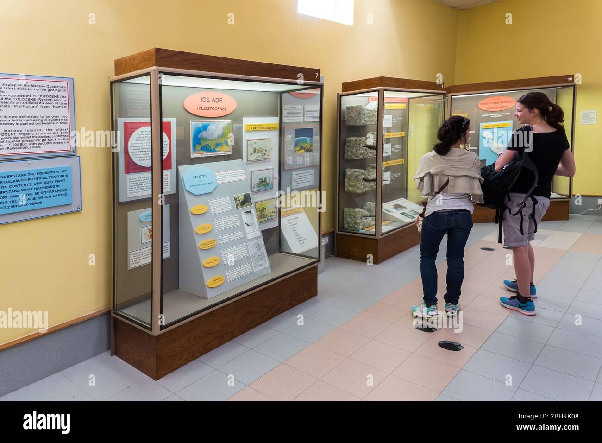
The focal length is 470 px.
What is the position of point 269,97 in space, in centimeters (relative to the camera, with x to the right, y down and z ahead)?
(-27, -109, 408)

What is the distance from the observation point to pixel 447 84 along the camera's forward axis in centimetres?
856

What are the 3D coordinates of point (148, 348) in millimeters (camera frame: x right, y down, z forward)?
(-960, 803, 2939)

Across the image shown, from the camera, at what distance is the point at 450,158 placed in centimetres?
340

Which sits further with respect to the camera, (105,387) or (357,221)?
(357,221)

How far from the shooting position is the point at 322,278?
16.0 ft

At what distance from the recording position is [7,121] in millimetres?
2609

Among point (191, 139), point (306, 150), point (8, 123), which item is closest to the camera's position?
point (8, 123)

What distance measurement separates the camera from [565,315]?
149 inches

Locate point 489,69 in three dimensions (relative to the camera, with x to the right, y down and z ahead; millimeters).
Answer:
(3399, -2738, 8406)

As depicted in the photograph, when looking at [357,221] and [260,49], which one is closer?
[260,49]

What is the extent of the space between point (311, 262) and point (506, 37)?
6341 millimetres

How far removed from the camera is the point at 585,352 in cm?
318

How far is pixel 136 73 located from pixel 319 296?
251cm

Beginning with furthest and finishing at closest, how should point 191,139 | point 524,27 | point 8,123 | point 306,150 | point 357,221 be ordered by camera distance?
point 524,27, point 357,221, point 306,150, point 191,139, point 8,123

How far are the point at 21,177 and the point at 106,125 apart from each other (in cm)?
65

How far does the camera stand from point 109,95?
311 cm

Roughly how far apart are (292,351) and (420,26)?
5.96 meters

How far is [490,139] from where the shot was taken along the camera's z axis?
7.31m

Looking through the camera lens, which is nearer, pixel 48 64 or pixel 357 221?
pixel 48 64

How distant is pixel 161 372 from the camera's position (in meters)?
2.94

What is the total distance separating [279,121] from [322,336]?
6.36ft

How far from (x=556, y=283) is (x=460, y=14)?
19.5ft
